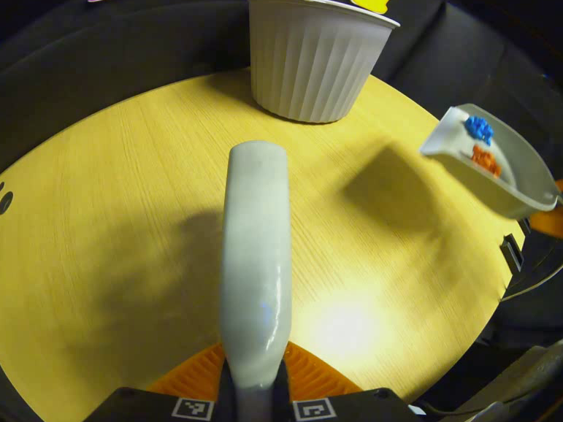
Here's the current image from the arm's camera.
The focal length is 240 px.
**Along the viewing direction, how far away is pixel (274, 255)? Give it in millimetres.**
The camera is 105 millimetres from pixel (274, 255).

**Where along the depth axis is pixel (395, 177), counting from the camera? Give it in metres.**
It's 0.322 metres away.

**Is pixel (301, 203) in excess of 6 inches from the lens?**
Yes

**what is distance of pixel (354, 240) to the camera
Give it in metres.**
It's about 0.262 metres away.

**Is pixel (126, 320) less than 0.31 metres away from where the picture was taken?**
Yes

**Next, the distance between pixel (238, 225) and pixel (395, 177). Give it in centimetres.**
About 29.5 centimetres.

